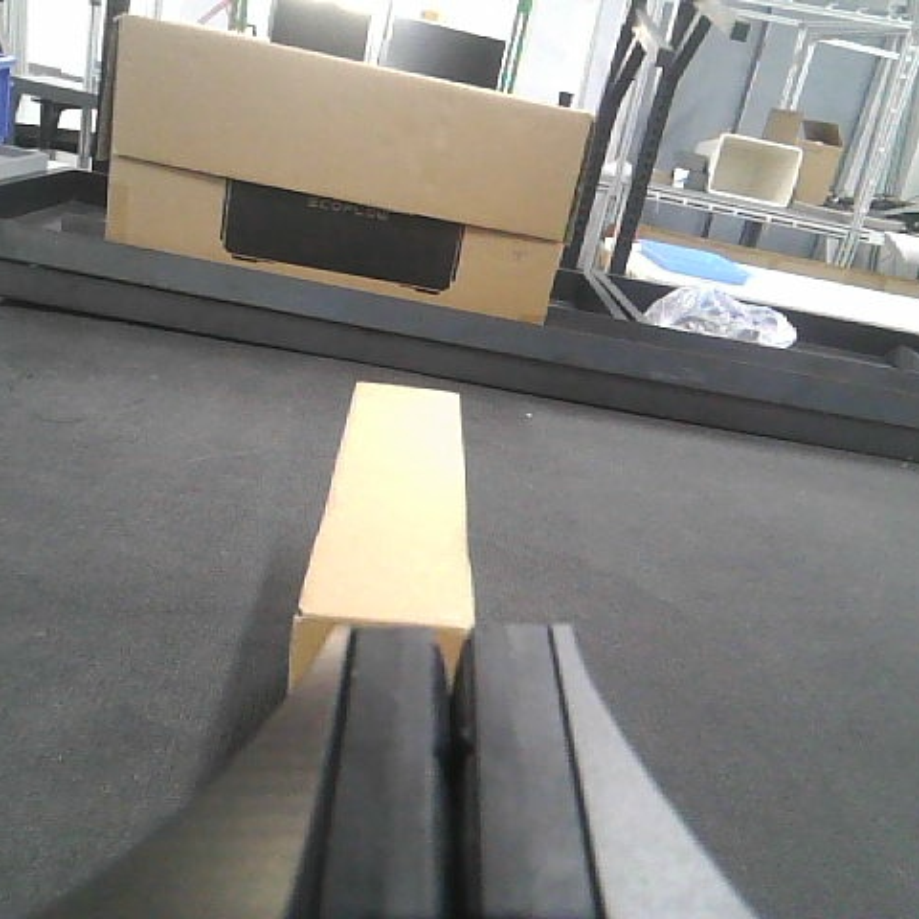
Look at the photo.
Estimate the brown cardboard box at column 261, row 154's real width, not how big it looks in the image. Tell me briefly.

Somewhere near 21.7 cm.

Next: overall length of the brown cardboard box at column 261, row 154. Tell me briefly.

46.1 cm or so.

please estimate depth for the brown cardboard box at column 261, row 154
Answer in a sentence.

The depth is 95.2 cm.

